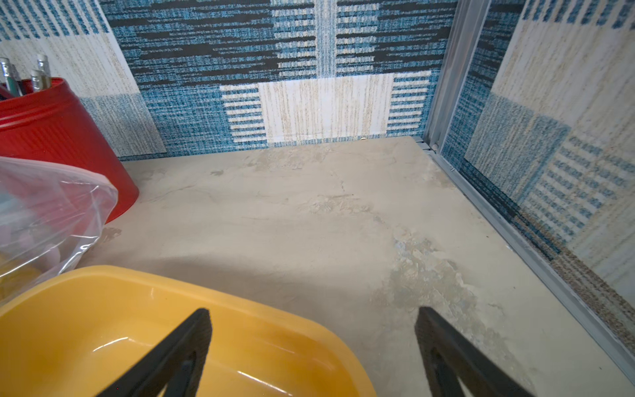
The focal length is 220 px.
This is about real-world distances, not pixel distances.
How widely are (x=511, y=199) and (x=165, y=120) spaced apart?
1.957ft

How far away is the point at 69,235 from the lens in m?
0.203

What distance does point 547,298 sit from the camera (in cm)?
21.5

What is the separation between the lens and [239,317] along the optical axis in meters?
0.143

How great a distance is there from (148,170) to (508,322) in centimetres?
53.7

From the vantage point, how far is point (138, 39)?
1.174ft

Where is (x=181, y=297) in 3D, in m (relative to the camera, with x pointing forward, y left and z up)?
(0.155, 0.092, -0.065)

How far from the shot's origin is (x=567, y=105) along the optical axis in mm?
236

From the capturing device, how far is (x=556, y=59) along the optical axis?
0.798 ft

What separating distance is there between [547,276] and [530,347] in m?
0.093

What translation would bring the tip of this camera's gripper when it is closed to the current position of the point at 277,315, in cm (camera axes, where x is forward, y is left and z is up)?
(4.1, 2.3, -1.7)

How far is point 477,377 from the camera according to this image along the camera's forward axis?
62mm

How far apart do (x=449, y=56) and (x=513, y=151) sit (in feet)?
0.667

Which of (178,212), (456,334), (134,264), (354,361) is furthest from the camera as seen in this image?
(178,212)

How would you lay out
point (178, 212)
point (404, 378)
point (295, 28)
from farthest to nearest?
point (295, 28)
point (178, 212)
point (404, 378)

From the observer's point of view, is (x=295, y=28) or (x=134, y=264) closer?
(x=134, y=264)

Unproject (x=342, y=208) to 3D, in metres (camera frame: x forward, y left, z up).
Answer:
(0.318, -0.041, -0.016)

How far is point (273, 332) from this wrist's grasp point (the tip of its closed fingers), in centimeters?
5.8

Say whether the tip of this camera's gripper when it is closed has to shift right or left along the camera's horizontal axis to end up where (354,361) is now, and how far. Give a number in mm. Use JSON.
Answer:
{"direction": "right", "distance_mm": 21}

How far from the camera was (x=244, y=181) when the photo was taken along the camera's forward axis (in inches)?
14.33

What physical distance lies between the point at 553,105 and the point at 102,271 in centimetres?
46.5

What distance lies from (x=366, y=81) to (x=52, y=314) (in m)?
0.488

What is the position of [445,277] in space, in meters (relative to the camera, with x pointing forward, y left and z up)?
(0.235, -0.139, -0.079)

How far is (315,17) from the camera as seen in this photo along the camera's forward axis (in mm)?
363

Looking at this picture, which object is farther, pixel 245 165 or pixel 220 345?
pixel 245 165

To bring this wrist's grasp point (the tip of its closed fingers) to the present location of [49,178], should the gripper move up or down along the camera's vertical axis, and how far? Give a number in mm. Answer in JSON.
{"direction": "up", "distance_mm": 65}

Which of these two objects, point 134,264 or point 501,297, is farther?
point 134,264
